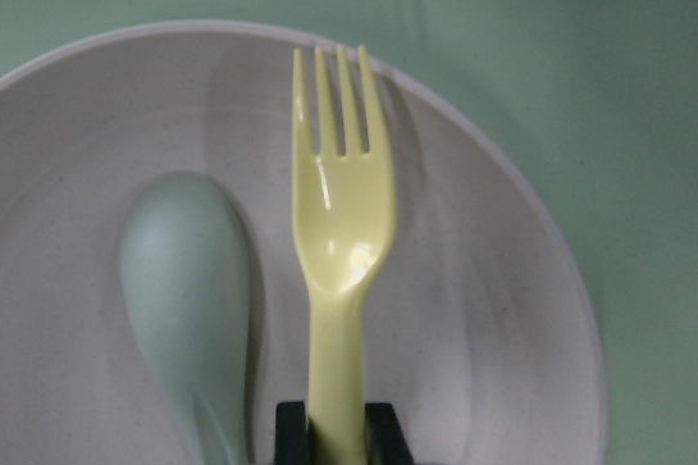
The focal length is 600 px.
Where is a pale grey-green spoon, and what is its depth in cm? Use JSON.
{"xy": [186, 285], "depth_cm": 15.8}
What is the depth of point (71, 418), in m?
0.18
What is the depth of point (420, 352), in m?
0.17
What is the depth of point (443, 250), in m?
0.16
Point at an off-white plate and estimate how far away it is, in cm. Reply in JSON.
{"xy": [19, 354], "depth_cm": 17.6}
